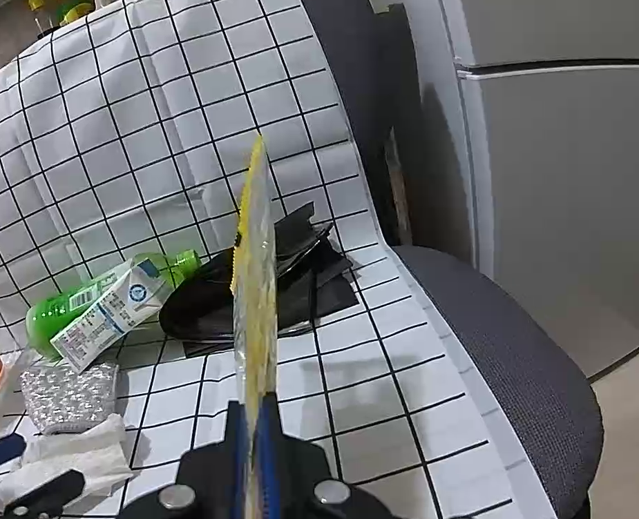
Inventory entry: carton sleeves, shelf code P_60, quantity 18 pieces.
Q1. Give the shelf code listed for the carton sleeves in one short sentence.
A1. The shelf code is P_60.

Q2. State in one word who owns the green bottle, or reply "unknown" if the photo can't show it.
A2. Unknown

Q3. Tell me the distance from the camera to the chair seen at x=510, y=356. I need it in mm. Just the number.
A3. 261

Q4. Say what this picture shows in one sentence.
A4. A gripper holds a yellow and clear packet above a white covered surface with a green bottle, a white carton, black plastic and other items, beside a dark chair.

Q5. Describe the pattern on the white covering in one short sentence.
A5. It has a grid of thin black lines.

